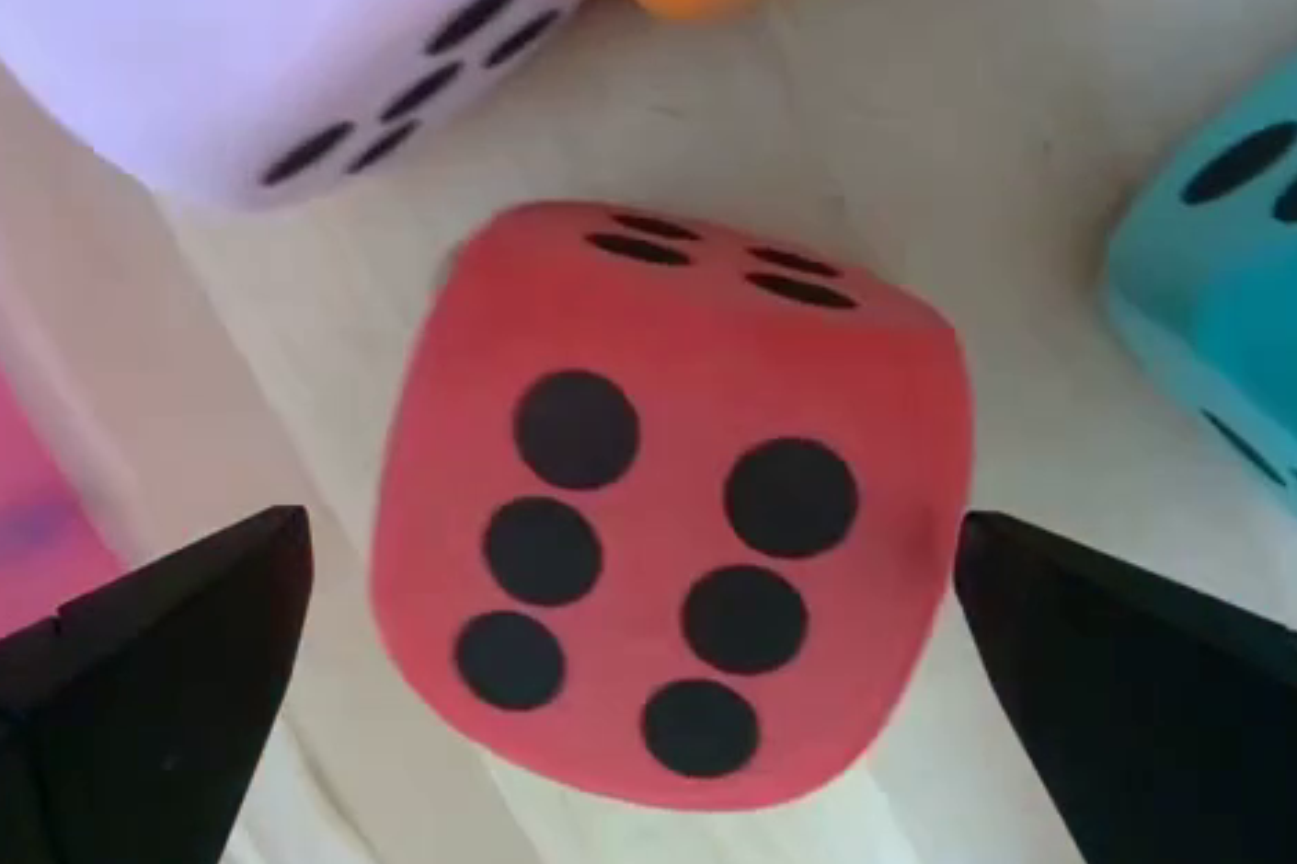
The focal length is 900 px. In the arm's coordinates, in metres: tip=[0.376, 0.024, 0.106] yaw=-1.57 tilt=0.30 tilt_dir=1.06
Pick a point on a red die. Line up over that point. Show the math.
Red die: pixel (735, 655)
Where the gripper would land: (709, 386)
Gap right in the image ≈ 0.013 m
Gap up in the image ≈ -0.025 m
Image right, in the arm's axes = (cos(yaw), sin(yaw)) = (cos(-1.57), sin(-1.57)) = (0.001, -1.000)
Image up, in the arm's axes = (-sin(yaw), cos(yaw)) = (1.000, 0.001)
Move = gap right × image right + gap up × image up = 0.013 × (0.001, -1.000) + (-0.025) × (1.000, 0.001) = (-0.025, -0.013) m
New position = tip + move = (0.376, 0.024) + (-0.025, -0.013) = (0.351, 0.011) m
Distance to move = √((-0.025)² + (-0.013)²) = 0.028 m
Lined up already (within 0.02 m)? 0.028 ≥ 0.02, so no
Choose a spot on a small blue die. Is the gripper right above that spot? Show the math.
Small blue die: pixel (1262, 269)
Where the gripper would land: (709, 386)
Gap right in the image ≈ 0.086 m
Gap up in the image ≈ 0.032 m
Image right, in the arm's axes = (cos(yaw), sin(yaw)) = (cos(-1.57), sin(-1.57)) = (0.001, -1.000)
Image up, in the arm's axes = (-sin(yaw), cos(yaw)) = (1.000, 0.001)
Move = gap right × image right + gap up × image up = 0.086 × (0.001, -1.000) + 0.032 × (1.000, 0.001) = (0.032, -0.086) m
New position = tip + move = (0.376, 0.024) + (0.032, -0.086) = (0.408, -0.062) m
Distance to move = √(0.032² + (-0.086)²) = 0.092 m
Lined up (within 0.02 m)? 0.092 ≥ 0.02, so no
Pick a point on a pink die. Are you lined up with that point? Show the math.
Pink die: pixel (244, 34)
Where the gripper would land: (709, 386)
Gap right in the image ≈ -0.061 m
Gap up in the image ≈ 0.067 m
Image right, in the arm's axes = (cos(yaw), sin(yaw)) = (cos(-1.57), sin(-1.57)) = (0.001, -1.000)
Image up, in the arm's axes = (-sin(yaw), cos(yaw)) = (1.000, 0.001)
Move = gap right × image right + gap up × image up = -0.061 × (0.001, -1.000) + 0.067 × (1.000, 0.001) = (0.067, 0.061) m
New position = tip + move = (0.376, 0.024) + (0.067, 0.061) = (0.443, 0.085) m
Distance to move = √(0.067² + 0.061²) = 0.091 m
Lined up (within 0.02 m)? 0.091 ≥ 0.02, so no
